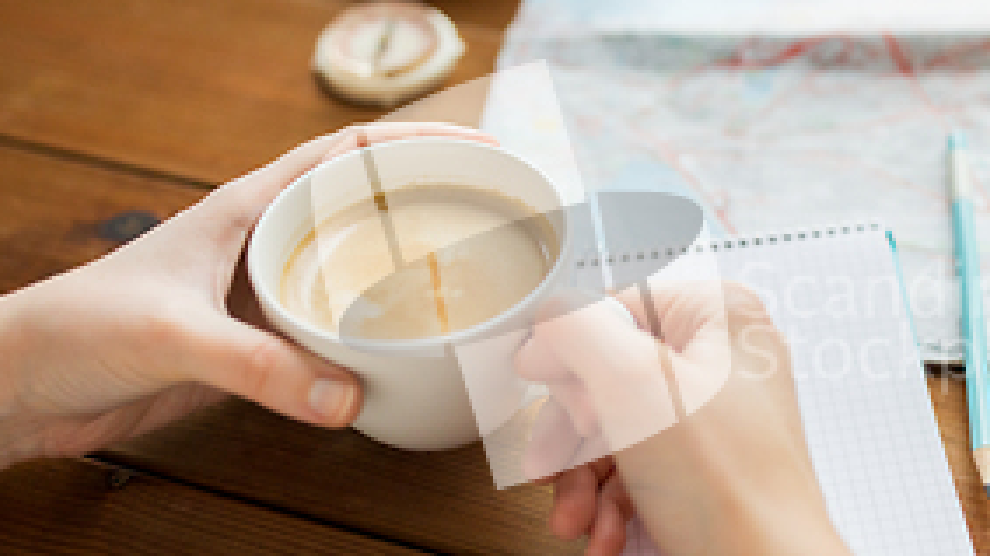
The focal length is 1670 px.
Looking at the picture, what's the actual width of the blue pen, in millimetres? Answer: 6
